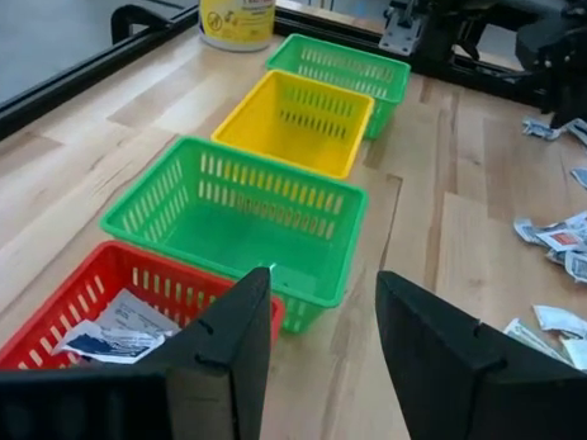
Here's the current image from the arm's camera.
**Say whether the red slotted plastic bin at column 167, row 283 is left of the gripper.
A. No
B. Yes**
B

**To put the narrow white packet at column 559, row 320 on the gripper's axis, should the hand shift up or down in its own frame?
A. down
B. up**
A

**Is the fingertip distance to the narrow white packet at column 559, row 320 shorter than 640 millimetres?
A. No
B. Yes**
B

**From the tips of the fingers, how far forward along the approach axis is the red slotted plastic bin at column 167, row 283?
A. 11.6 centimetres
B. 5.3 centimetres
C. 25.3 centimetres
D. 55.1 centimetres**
A

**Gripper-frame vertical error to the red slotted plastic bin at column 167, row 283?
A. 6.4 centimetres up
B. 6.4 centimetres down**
B

